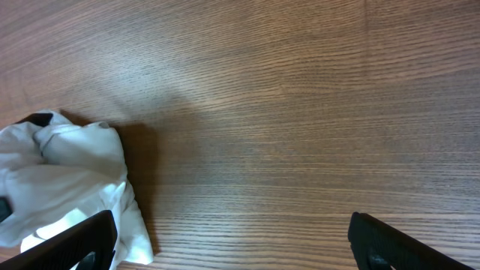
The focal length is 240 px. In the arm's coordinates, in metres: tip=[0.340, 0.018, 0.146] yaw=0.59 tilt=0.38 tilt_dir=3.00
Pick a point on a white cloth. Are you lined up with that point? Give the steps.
White cloth: at (64, 182)
Going straight down, the gripper lands at: (283, 142)
Gap right in the image ≈ -0.194 m
Gap up in the image ≈ -0.035 m
Image right, in the arm's axes = (cos(yaw), sin(yaw)) = (cos(0.59), sin(0.59)) = (0.831, 0.556)
Image up, in the arm's axes = (-sin(yaw), cos(yaw)) = (-0.556, 0.831)
Move = gap right * image right + gap up * image up = -0.194 * (0.831, 0.556) + (-0.035) * (-0.556, 0.831) = (-0.142, -0.137) m
Goal = tip + move = (0.340, 0.018) + (-0.142, -0.137) = (0.198, -0.119) m
Length of the move = sqrt((-0.142)^2 + (-0.137)^2) = 0.197 m
Lined up (within 0.02 m)? 0.197 >= 0.02, so no
